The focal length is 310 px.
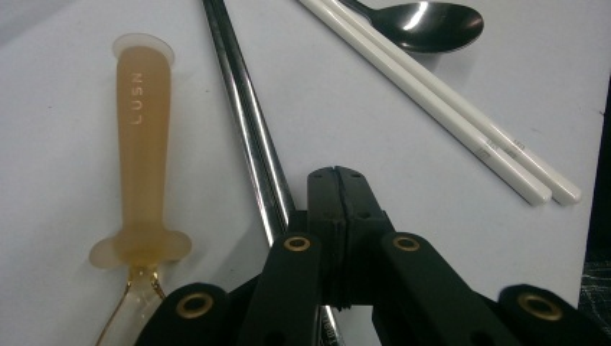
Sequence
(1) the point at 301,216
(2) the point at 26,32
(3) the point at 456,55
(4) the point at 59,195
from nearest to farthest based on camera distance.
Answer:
(1) the point at 301,216 < (4) the point at 59,195 < (2) the point at 26,32 < (3) the point at 456,55

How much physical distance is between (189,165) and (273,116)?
0.128 feet

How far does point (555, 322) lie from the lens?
0.049m

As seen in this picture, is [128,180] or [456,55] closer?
[128,180]

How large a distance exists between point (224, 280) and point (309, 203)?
4.4 centimetres

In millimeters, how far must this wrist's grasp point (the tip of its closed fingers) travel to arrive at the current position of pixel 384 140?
39

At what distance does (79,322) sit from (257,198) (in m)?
0.066

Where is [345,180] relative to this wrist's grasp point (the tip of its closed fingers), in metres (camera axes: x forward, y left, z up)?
(-0.020, -0.002, 0.005)

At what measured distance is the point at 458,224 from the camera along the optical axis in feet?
0.414

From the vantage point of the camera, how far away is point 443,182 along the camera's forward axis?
0.435 ft

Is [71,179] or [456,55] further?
[456,55]

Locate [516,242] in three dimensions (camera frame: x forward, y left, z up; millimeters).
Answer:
(127, -86, -29)

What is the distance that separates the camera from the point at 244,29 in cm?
14.7

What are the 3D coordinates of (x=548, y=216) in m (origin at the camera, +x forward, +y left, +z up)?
(0.135, -0.105, -0.019)

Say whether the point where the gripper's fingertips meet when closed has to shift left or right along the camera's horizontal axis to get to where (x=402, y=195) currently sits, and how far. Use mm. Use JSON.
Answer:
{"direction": "right", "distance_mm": 30}

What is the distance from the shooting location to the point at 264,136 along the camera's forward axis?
12.6 centimetres

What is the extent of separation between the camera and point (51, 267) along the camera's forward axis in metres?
0.098

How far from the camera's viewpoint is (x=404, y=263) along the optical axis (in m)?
0.061

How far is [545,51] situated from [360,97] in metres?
0.121

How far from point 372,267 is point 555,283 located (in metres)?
0.100

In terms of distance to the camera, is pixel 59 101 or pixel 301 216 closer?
pixel 301 216

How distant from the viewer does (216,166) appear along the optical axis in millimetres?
119

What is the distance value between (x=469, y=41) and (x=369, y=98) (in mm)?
51

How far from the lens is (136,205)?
96mm

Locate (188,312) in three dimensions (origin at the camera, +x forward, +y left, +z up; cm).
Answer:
(5.3, 2.0, -2.4)

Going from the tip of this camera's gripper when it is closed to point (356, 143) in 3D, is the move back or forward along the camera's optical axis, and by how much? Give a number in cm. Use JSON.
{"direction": "forward", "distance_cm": 1.9}

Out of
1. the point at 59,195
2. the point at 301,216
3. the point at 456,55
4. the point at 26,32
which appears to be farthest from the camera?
the point at 456,55
